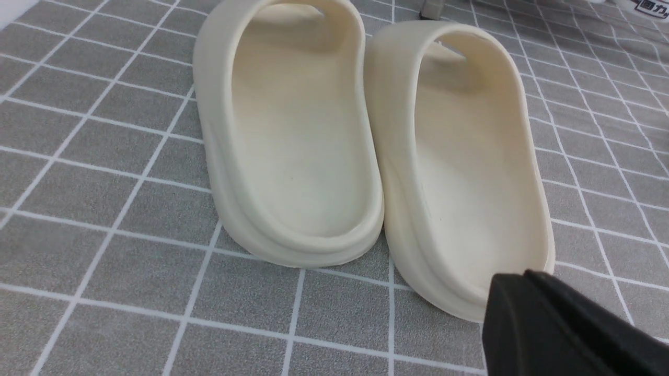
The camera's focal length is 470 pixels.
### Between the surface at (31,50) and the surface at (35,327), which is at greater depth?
the surface at (31,50)

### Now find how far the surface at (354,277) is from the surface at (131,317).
0.106 metres

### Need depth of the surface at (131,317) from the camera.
0.202 metres

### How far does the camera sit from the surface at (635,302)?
0.279 metres

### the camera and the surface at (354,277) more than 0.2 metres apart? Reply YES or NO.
YES

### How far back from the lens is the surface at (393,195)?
0.257 metres

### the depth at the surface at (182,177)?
0.263 metres

